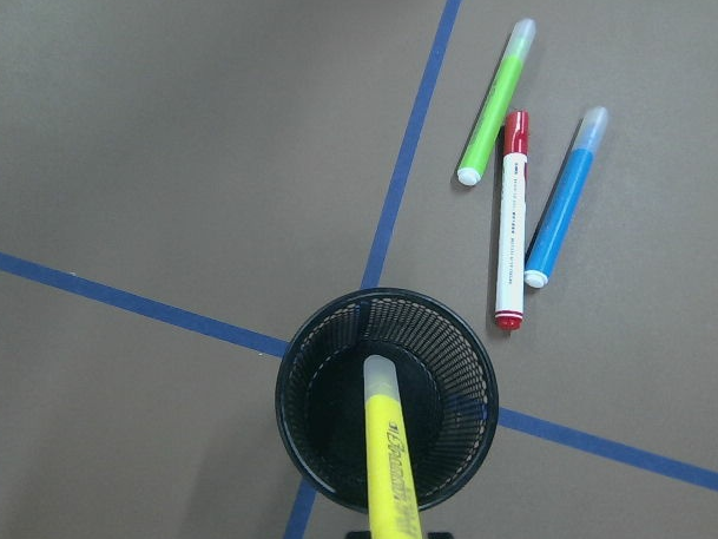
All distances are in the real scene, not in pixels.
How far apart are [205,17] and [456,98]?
7.44 inches

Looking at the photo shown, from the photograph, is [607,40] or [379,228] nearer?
[379,228]

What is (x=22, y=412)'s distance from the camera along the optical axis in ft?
1.01

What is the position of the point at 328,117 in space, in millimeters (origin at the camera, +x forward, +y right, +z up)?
(370, -21, 103)

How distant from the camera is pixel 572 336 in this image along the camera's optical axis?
0.33 m

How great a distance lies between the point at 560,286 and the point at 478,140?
4.19 inches

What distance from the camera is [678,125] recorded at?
376 millimetres

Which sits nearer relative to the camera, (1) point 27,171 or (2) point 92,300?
(2) point 92,300

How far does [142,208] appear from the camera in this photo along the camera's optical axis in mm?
347

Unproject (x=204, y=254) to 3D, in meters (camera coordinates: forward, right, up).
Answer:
(0.338, -0.095, 0.009)

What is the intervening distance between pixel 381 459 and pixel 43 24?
390 mm

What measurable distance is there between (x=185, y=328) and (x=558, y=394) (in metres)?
0.22

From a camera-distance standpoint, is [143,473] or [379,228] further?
[379,228]

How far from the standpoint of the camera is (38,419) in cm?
30.7

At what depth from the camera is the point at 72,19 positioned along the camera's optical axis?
1.278 feet

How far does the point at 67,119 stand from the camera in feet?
1.20

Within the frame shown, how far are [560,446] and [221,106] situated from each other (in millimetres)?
302

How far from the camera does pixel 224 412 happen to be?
31.0 centimetres

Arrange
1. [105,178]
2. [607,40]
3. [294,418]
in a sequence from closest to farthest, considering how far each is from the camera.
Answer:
[294,418], [105,178], [607,40]

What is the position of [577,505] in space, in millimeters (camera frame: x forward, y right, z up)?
(300, 120, -130)

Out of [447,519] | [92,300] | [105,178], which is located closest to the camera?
[447,519]

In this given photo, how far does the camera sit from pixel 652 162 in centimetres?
36.7

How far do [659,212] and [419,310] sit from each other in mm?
205
